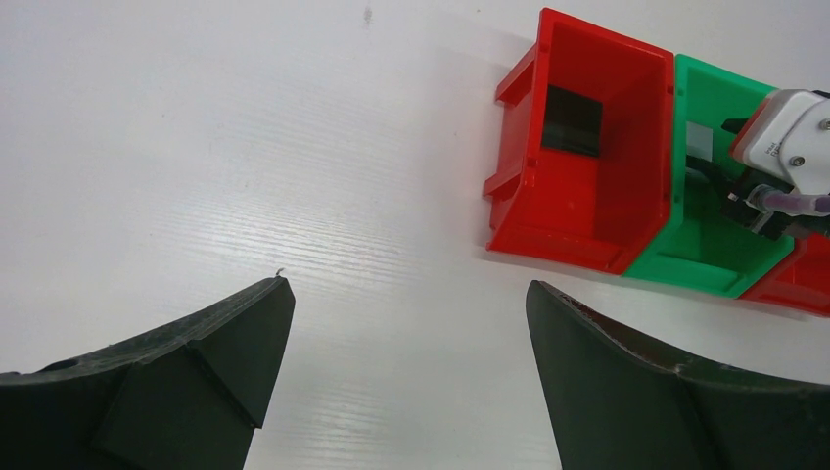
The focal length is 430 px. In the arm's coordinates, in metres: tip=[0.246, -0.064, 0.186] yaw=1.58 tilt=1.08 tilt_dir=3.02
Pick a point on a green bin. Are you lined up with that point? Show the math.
Green bin: pixel (733, 263)
Spot straight below the gripper: (358, 301)
Offset right in the image ≈ 0.326 m
Offset up in the image ≈ 0.036 m
Image right, in the arm's axes = (cos(yaw), sin(yaw)) = (cos(1.58), sin(1.58)) = (-0.009, 1.000)
Image up, in the arm's axes = (-sin(yaw), cos(yaw)) = (-1.000, -0.009)
Move = offset right · image right + offset up · image up = 0.326 · (-0.009, 1.000) + 0.036 · (-1.000, -0.009) = (-0.039, 0.326) m
Goal = tip + move = (0.246, -0.064) + (-0.039, 0.326) = (0.207, 0.262) m
Distance to move = √((-0.039)² + 0.326²) = 0.328 m
Lined up (within 0.02 m)? 0.328 ≥ 0.02, so no
